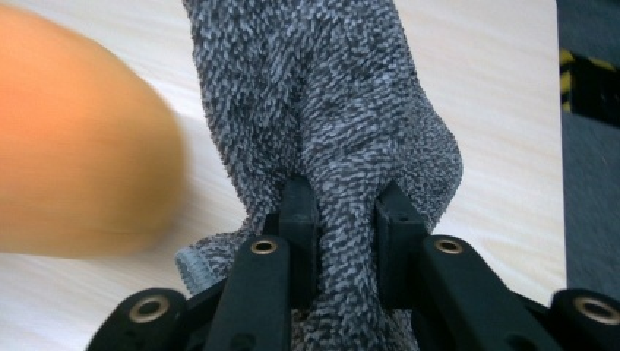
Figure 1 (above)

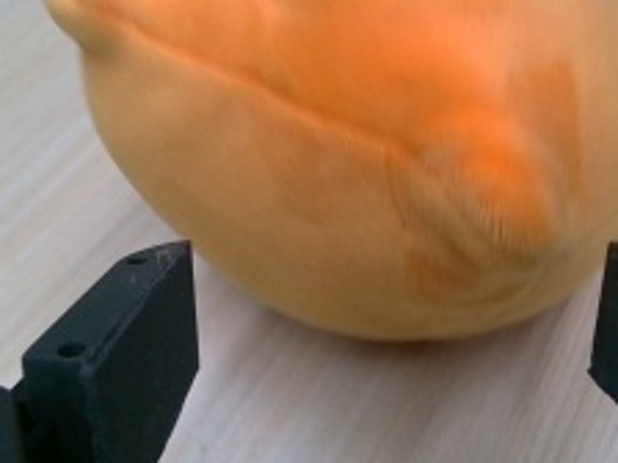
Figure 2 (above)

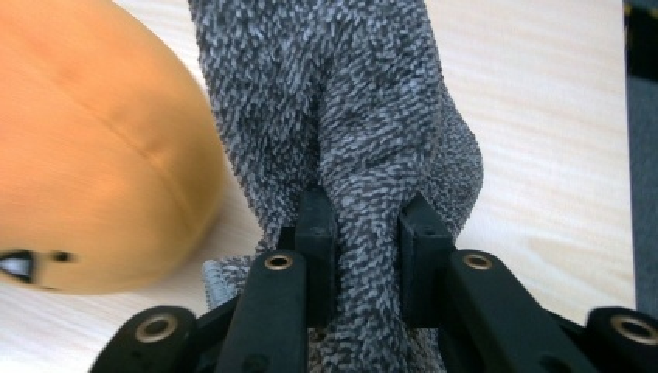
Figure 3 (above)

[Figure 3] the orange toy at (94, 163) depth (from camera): 4.4 in
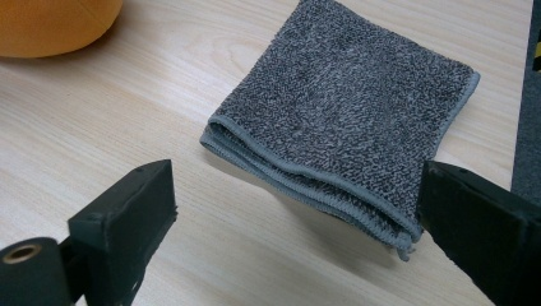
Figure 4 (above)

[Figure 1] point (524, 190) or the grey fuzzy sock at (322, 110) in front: The grey fuzzy sock at (322, 110)
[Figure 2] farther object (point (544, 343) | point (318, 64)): Point (544, 343)
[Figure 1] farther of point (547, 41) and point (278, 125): Point (547, 41)
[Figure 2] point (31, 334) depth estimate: 7.2 in
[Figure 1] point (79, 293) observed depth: 7.0 in
